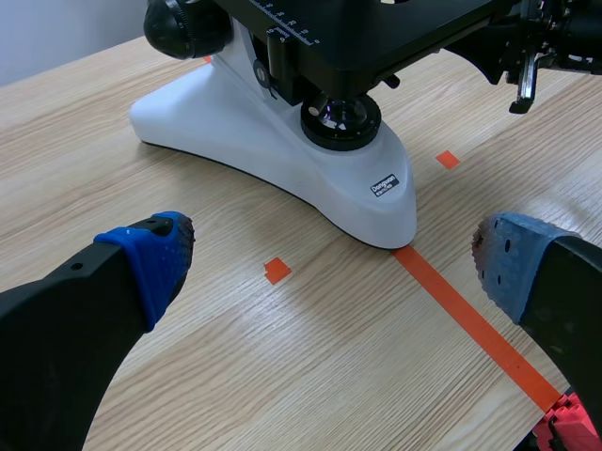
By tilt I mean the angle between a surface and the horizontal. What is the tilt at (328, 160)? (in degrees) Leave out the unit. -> 31
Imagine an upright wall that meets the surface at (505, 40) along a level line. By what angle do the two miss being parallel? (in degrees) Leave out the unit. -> 6
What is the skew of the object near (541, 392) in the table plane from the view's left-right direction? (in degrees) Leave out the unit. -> 53
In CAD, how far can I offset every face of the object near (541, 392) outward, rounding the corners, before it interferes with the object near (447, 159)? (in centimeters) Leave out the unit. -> 10.9
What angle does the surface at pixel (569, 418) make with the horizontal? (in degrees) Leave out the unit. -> 73
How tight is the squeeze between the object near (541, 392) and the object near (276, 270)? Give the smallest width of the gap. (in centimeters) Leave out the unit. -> 9.2
